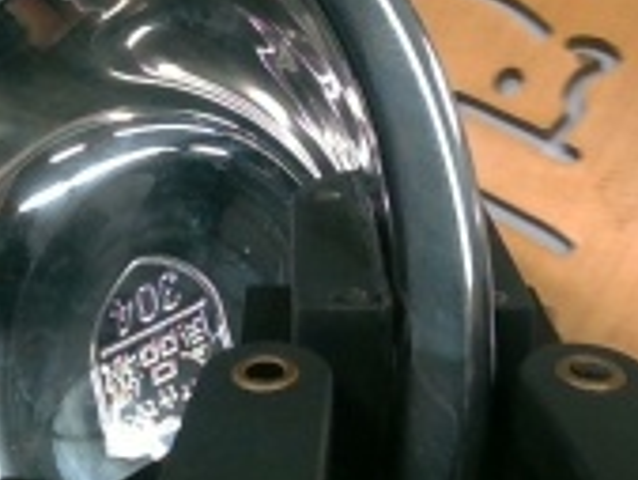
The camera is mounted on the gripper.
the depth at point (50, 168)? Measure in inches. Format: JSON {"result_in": 6.1}
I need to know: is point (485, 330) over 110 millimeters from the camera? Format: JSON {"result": false}
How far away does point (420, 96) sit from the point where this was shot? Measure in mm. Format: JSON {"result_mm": 78}
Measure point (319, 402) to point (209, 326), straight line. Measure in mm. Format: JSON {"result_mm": 64}
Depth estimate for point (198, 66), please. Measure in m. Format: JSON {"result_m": 0.129}
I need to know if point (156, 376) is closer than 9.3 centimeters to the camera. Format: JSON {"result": false}
